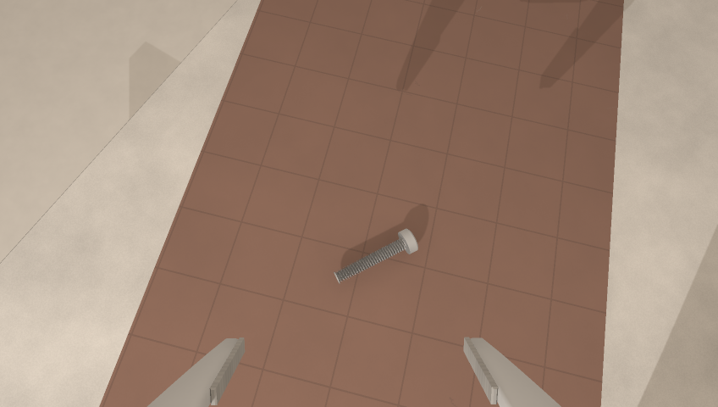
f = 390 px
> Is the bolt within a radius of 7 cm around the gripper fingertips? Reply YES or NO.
NO.
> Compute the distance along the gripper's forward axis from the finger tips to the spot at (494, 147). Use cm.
14.5 cm.
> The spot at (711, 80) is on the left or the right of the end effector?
Right.
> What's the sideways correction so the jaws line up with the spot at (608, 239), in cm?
Right: 16.6 cm.
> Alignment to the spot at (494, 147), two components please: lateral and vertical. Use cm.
Right: 9.8 cm, up: 6.7 cm.
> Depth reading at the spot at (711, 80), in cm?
29.4 cm.
